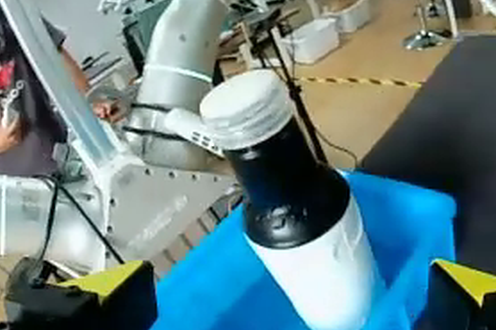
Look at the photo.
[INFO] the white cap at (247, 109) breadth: 3.9cm
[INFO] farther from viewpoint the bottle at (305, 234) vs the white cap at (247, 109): the bottle
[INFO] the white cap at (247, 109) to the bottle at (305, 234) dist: 7.2cm
